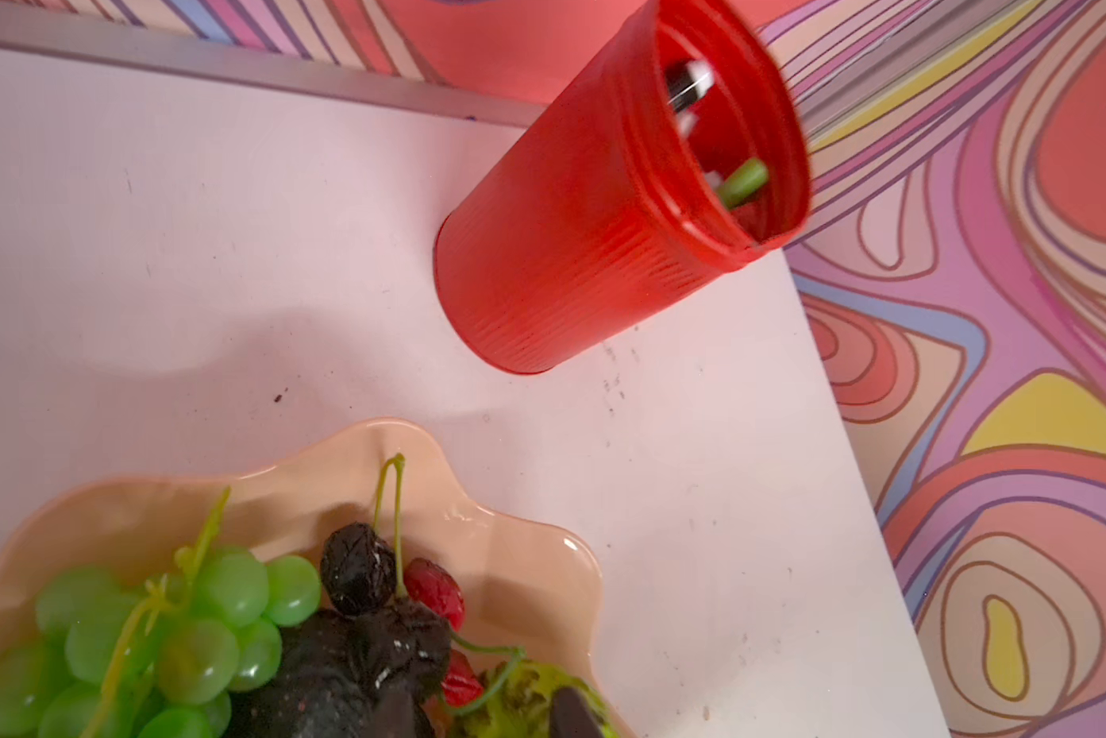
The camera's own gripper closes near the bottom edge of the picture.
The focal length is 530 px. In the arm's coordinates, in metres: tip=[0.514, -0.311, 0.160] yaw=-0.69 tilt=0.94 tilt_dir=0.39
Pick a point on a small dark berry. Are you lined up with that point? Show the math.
Small dark berry: at (358, 568)
Where the gripper would land if lowered straight down: (319, 679)
Gap right in the picture: about 0.012 m
Gap up in the picture: about 0.031 m
Picture right, in the arm's axes = (cos(yaw), sin(yaw)) = (cos(-0.69), sin(-0.69)) = (0.771, -0.637)
Picture up, in the arm's axes = (-sin(yaw), cos(yaw)) = (0.637, 0.771)
Move = gap right * picture right + gap up * picture up = 0.012 * (0.771, -0.637) + 0.031 * (0.637, 0.771) = (0.029, 0.016) m
Goal = tip + move = (0.514, -0.311) + (0.029, 0.016) = (0.543, -0.295) m
Distance to move = sqrt(0.029^2 + 0.016^2) = 0.033 m
Lined up (within 0.02 m)? 0.033 >= 0.02, so no
